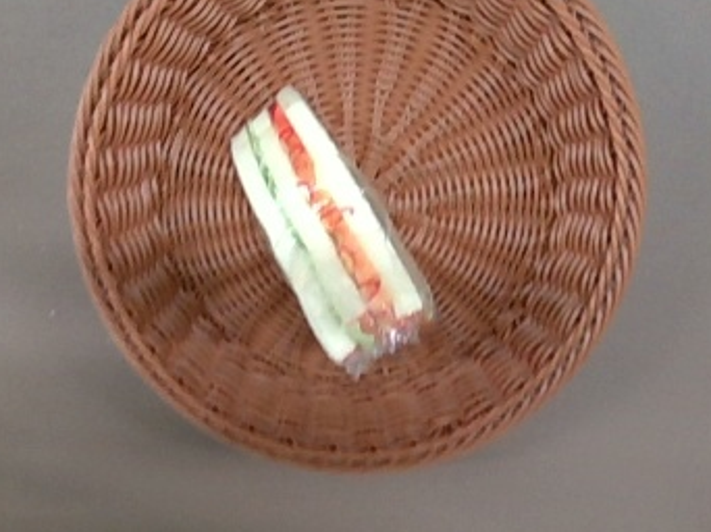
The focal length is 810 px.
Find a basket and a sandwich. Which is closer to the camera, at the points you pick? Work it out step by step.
Basket: pixel (529, 109), depth ≈ 43.4 cm
Sandwich: pixel (331, 227), depth ≈ 37.5 cm
Comparison: 37.5 < 43.4
Closer: sandwich
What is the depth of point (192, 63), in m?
0.423
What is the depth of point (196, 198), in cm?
44.9
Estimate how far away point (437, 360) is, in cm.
47.9
